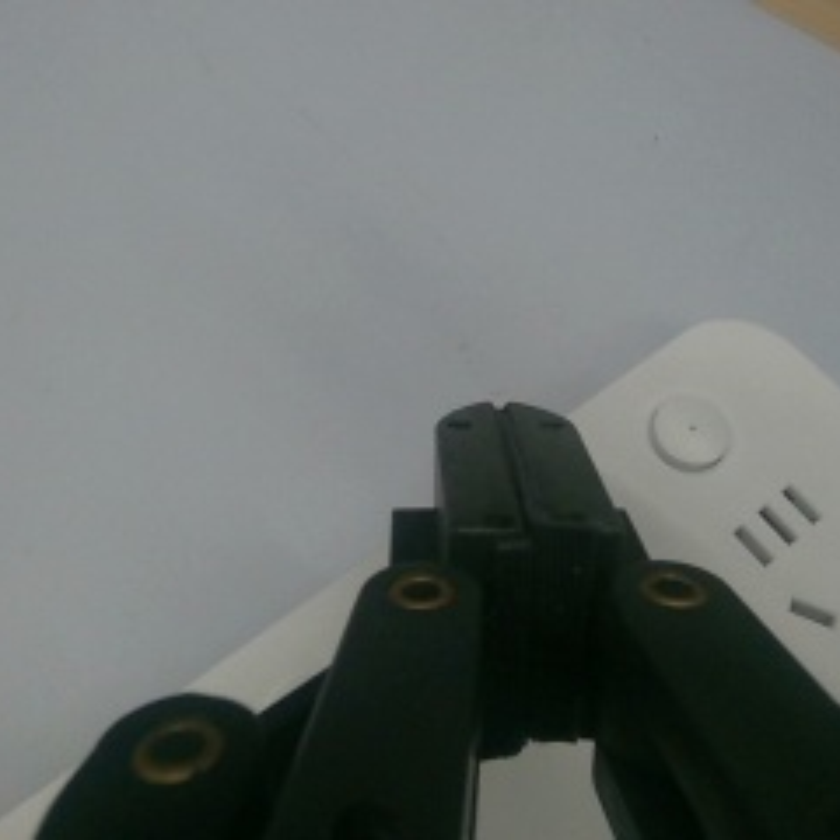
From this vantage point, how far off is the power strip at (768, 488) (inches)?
5.4 in
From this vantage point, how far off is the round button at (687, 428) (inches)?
5.5 in
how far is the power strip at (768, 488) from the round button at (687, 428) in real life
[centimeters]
1.7 cm
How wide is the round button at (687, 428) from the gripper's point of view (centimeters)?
1.4 cm
